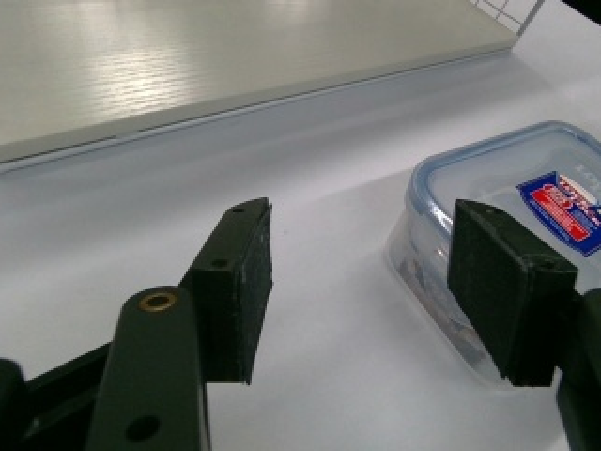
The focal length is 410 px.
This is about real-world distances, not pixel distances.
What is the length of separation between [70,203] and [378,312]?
0.139 meters

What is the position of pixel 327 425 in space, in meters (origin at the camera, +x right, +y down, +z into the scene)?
(0.010, 0.071, 0.143)

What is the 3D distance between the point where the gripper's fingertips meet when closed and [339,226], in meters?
0.087

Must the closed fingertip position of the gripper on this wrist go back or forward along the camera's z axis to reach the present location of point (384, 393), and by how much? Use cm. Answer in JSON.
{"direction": "forward", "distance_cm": 4.3}

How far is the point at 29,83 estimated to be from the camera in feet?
0.637

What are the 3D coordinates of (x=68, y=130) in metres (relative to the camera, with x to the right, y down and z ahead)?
(-0.101, -0.041, 0.183)

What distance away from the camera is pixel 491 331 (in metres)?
0.085

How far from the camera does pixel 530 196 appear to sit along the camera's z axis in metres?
0.158

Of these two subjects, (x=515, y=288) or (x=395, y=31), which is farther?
(x=395, y=31)

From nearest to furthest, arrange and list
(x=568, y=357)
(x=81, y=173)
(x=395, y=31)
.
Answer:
1. (x=568, y=357)
2. (x=81, y=173)
3. (x=395, y=31)

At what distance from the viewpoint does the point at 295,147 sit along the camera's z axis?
224 mm

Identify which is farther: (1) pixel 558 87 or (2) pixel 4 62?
(1) pixel 558 87

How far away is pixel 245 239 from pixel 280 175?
0.416ft

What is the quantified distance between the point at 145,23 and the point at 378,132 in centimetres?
15.1

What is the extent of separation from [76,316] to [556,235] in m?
0.179

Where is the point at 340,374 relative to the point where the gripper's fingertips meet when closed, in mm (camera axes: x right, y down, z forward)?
(0, 55, 44)

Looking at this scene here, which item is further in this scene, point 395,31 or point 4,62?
point 395,31

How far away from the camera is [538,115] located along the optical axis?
0.982ft

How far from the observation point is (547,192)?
0.530 feet

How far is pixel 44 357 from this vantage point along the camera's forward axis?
0.458 ft

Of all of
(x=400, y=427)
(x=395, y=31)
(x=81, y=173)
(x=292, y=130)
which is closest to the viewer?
(x=400, y=427)

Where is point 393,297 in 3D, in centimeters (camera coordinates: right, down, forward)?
(4.2, 3.2, 18.0)

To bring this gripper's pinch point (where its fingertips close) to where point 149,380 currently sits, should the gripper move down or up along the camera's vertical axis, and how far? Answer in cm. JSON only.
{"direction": "down", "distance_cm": 1.8}

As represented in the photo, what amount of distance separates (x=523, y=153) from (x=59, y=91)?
0.704ft

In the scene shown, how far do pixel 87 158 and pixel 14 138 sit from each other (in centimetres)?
2.8

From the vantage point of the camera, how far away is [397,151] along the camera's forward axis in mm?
240

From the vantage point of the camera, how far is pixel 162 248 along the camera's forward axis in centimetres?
17.2
